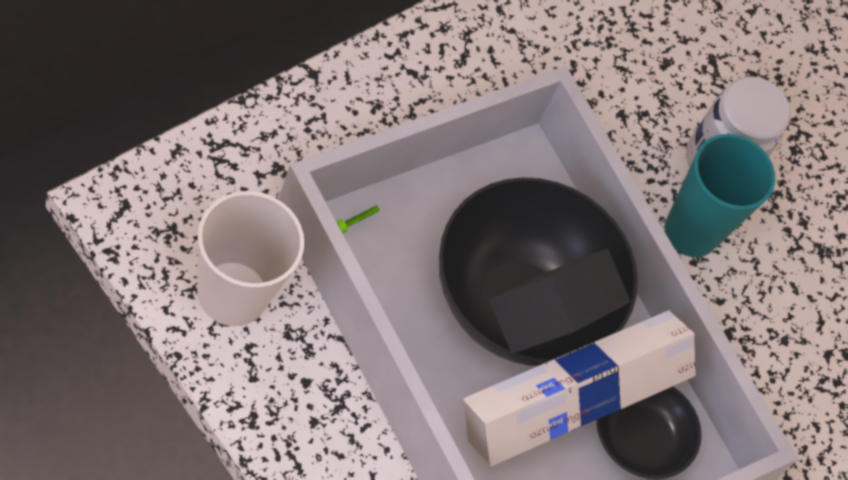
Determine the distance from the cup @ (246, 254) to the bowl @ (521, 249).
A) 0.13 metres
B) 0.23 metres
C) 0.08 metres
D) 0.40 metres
B)
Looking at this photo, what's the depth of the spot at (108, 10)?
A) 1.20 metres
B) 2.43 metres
B)
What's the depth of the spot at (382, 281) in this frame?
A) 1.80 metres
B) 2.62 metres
A)
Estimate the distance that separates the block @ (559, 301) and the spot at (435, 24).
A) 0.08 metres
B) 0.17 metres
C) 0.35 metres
C)
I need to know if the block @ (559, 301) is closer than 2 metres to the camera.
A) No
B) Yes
B)
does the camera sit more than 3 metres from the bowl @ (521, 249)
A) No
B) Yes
A)
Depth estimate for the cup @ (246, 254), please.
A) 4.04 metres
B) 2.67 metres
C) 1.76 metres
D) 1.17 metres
C)
